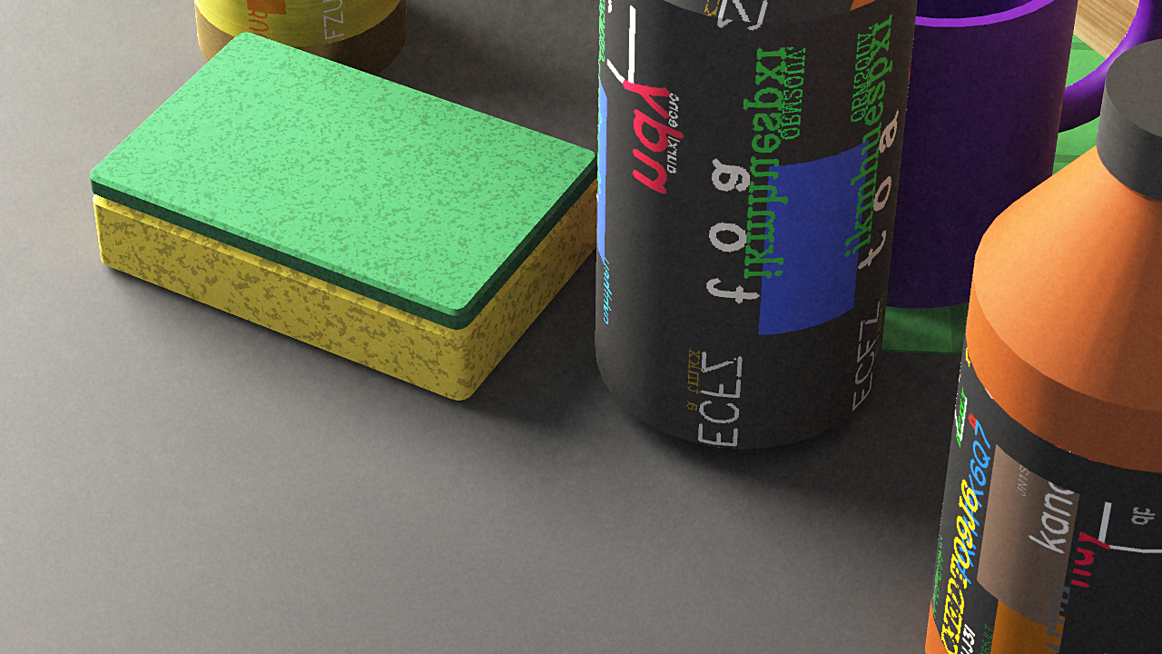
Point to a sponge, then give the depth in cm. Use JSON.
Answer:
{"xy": [349, 213], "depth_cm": 64.2}

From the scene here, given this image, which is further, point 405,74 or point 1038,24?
point 405,74

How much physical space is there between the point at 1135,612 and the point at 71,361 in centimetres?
25.2

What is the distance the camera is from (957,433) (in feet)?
1.762

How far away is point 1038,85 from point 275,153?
173 millimetres

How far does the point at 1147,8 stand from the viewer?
67.4 centimetres

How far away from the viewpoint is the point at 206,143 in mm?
661

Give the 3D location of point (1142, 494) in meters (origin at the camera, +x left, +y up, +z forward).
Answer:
(-0.098, -0.029, 0.505)

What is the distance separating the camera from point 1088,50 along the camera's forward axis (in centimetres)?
73.6

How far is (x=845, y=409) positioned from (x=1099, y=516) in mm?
119

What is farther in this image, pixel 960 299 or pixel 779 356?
pixel 960 299

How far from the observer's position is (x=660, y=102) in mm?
564

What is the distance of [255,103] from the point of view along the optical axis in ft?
2.205

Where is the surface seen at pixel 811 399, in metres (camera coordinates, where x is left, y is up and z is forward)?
(-0.049, -0.015, 0.613)

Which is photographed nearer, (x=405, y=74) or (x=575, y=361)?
(x=575, y=361)

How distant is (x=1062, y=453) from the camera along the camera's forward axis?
0.505 metres

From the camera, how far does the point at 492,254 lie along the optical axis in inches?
24.89

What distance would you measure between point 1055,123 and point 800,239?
0.097m
